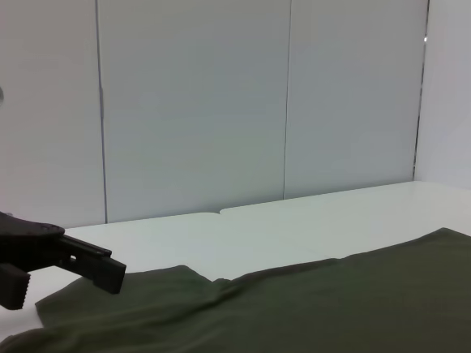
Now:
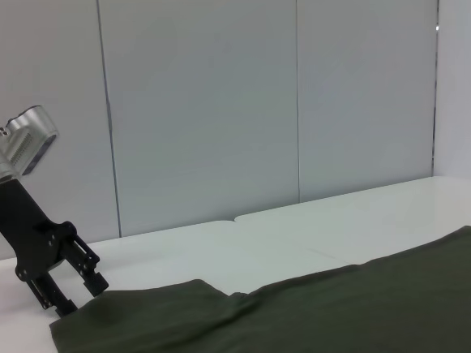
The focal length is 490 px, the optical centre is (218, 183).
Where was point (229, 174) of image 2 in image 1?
[216, 167]
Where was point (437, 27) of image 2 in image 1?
[425, 39]
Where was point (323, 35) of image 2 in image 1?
[315, 36]
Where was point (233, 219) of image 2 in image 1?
[218, 211]
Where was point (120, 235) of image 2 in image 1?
[106, 221]
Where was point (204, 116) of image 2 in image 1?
[195, 108]
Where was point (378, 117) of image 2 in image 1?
[364, 120]
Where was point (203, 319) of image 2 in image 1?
[187, 301]
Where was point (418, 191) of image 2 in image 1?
[398, 194]
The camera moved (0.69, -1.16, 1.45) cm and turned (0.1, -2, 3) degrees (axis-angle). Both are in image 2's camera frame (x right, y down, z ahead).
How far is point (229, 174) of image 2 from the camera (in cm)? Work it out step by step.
In image 1: (216, 167)
Lens distortion: small
With the camera's turn undone = (216, 167) rotated by (-0.1, 2, -3) degrees = (232, 168)
Parallax in y = 168 - 174 = -6 px, too small to triangulate
Depth ≈ 91.2 cm
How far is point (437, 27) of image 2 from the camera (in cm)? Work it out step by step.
In image 1: (425, 39)
Lens distortion: small
With the camera's turn undone = (425, 39) rotated by (-0.1, 2, -3) degrees = (437, 26)
Parallax in y = 26 - 27 = -1 px, too small to triangulate
Depth ≈ 111.0 cm
